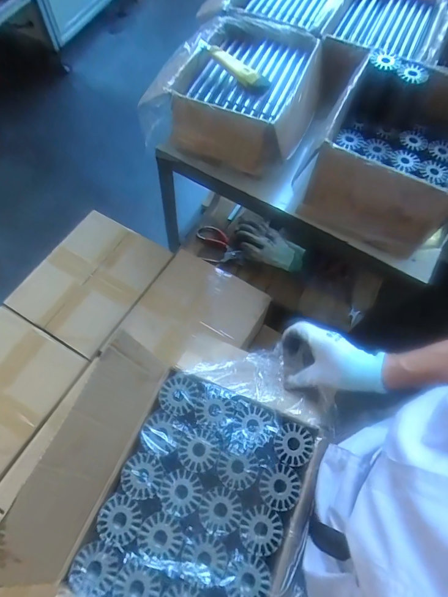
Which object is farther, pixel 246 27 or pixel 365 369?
pixel 246 27

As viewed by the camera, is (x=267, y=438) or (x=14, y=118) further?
(x=14, y=118)

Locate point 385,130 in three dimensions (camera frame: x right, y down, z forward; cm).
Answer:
(29.8, -31.0, 67.6)

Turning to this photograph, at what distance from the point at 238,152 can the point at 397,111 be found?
11.52 inches

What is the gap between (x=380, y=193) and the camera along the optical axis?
550mm

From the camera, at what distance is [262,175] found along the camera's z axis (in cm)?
69.5

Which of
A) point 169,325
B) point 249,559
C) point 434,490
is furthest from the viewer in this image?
point 169,325

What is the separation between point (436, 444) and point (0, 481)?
2.096 ft

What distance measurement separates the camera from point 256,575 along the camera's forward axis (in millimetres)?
424

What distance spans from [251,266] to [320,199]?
15.36 inches

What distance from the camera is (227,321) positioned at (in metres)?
0.719

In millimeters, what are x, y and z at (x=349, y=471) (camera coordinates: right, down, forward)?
(141, 195, 412)

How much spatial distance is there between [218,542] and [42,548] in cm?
19.4

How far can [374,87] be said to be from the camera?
2.008 ft

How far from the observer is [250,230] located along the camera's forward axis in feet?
3.253

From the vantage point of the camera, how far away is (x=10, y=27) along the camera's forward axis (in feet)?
5.014

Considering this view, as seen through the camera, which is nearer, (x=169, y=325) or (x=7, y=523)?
(x=7, y=523)

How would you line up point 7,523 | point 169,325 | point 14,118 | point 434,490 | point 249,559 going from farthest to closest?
point 14,118 → point 169,325 → point 249,559 → point 7,523 → point 434,490

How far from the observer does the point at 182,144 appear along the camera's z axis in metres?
0.691

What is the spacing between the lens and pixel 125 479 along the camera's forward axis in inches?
18.10

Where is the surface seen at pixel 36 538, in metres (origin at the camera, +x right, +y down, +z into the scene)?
(-0.195, 0.250, 0.381)

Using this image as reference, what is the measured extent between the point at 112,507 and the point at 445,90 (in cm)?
81.8

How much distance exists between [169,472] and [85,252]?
49.1cm
